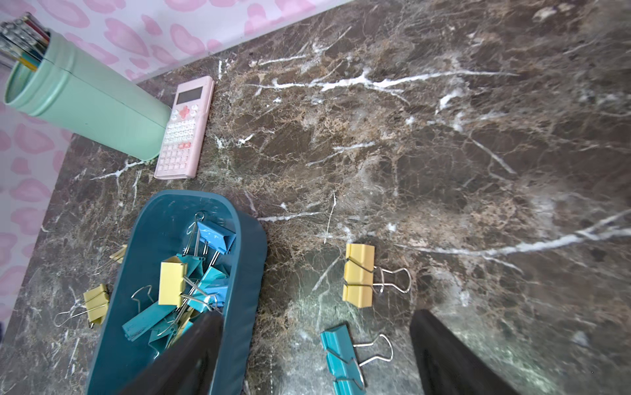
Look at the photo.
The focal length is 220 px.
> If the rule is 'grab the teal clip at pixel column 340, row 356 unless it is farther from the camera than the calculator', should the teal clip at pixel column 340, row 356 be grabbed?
yes
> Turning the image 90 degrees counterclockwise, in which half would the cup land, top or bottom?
bottom
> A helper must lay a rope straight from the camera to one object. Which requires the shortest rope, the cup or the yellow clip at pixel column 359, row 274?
the yellow clip
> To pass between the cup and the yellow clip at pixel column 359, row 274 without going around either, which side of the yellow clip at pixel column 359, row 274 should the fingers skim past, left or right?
left
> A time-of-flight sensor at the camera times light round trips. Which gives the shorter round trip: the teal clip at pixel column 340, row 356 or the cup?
the teal clip
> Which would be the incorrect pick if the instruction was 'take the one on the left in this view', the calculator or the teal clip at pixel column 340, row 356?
the teal clip
